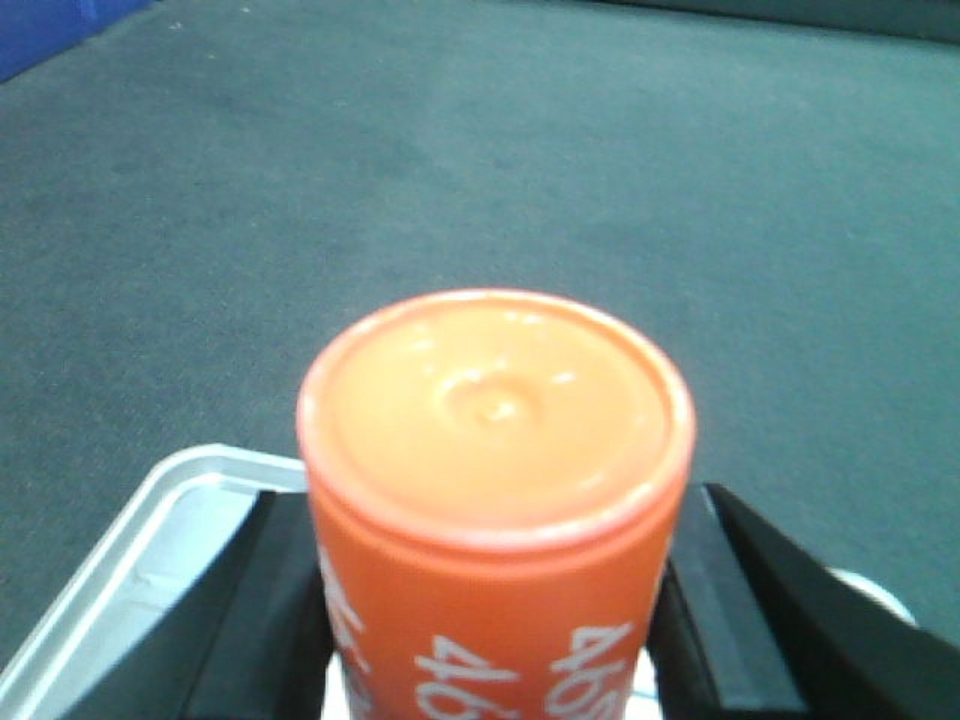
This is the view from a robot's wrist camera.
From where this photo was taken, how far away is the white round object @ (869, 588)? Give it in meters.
about 0.231 m
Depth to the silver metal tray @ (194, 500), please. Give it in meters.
about 0.231 m
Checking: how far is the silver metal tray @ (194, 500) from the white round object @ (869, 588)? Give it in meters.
about 0.211 m
